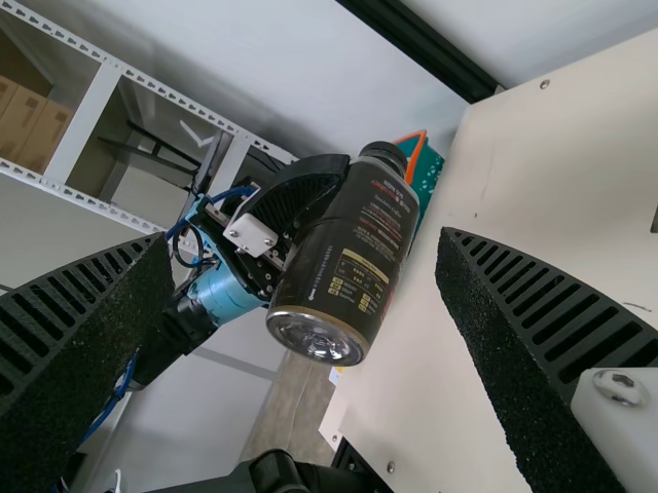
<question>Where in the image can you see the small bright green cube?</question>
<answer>Not visible.</answer>
<question>Find the distance between the point at [205, 165] and the camera. Roughly is fine. Say it as you would aloud.</question>
<answer>One thousand two hundred twenty-four millimetres.</answer>
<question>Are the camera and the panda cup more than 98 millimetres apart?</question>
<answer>No panda cup in view.</answer>
<question>The point at [189, 147] — depth? Roughly is fine. Say it as you would aloud.</question>
<answer>One thousand four hundred sixty-nine millimetres.</answer>
<question>bottle visible?</question>
<answer>Yes.</answer>
